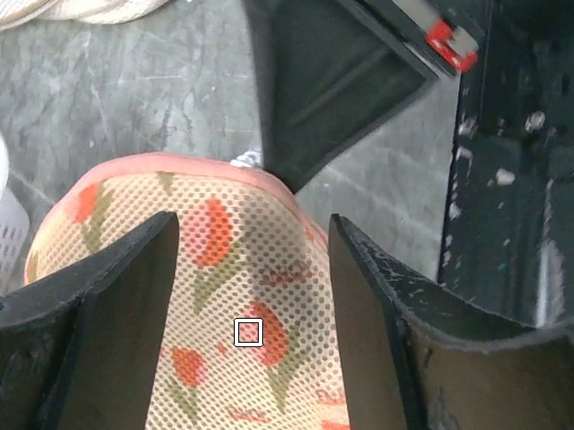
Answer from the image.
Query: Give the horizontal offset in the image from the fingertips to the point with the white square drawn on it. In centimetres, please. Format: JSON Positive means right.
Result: {"right_cm": -0.3}
